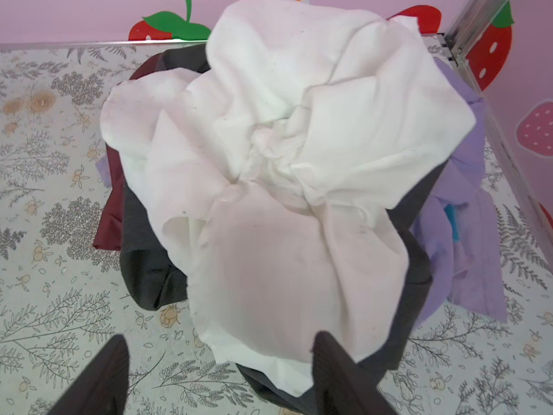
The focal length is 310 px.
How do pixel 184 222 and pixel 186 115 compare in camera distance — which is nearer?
pixel 184 222

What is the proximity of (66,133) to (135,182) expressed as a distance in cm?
26.8

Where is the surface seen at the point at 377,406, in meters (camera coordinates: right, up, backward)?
(0.020, -0.038, -0.073)

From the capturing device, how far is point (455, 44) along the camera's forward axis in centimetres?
54.7

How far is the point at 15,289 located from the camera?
0.962 feet

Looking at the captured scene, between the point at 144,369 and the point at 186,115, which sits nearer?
the point at 186,115

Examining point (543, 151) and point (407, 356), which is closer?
point (407, 356)

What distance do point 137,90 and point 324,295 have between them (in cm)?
19.4

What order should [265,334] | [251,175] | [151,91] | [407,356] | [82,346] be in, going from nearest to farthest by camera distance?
1. [265,334]
2. [251,175]
3. [151,91]
4. [82,346]
5. [407,356]

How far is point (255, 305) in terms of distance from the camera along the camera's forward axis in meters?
0.17

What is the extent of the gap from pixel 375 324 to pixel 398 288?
2.5cm

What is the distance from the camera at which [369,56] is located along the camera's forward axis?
0.20 meters

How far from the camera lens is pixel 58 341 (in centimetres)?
28.4

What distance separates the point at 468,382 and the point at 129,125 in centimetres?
36.6

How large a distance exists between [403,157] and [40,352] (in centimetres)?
36.0

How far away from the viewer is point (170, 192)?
6.91 inches

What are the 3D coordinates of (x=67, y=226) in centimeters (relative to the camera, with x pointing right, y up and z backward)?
(-24.7, -2.2, -32.6)

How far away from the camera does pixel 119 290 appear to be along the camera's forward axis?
1.018 feet

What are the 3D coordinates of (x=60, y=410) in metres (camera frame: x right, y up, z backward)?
(-0.046, -0.040, -0.062)

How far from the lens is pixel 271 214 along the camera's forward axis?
0.596ft

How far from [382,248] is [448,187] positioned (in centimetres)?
19.0

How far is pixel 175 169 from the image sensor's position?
0.18 m

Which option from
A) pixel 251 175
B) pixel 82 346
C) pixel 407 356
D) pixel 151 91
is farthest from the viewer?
pixel 407 356
